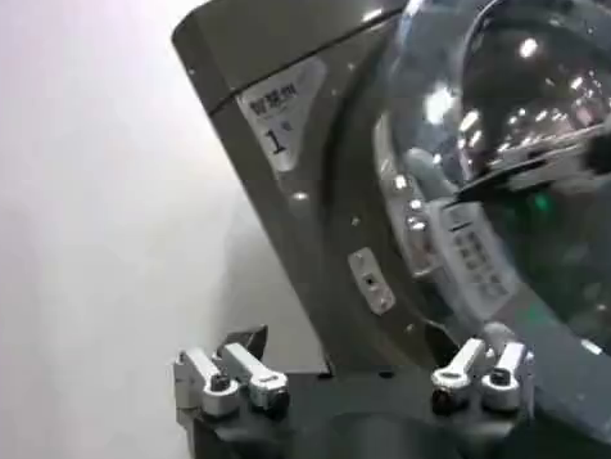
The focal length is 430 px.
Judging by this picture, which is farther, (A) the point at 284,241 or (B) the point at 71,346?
(B) the point at 71,346

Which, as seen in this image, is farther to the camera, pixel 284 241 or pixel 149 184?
pixel 149 184

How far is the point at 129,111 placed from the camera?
4.619 feet

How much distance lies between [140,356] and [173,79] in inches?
35.24

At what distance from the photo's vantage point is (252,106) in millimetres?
584

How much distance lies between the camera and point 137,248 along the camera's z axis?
137.1cm

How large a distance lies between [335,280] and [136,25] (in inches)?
50.31

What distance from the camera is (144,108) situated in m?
1.409

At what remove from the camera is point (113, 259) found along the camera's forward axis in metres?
1.369

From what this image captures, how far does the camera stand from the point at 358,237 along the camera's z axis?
56.9 centimetres

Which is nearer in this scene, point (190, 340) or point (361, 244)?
point (361, 244)

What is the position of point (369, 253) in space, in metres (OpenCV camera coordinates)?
(0.086, 0.033, 0.565)

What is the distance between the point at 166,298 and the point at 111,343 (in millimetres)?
216

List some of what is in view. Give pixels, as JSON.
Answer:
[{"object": "door", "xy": [588, 214]}]

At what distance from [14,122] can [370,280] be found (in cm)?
138.2

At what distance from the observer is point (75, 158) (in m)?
1.397

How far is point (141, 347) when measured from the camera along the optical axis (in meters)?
1.342

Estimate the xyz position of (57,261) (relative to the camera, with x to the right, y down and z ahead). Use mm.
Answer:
(-776, 101, 1370)
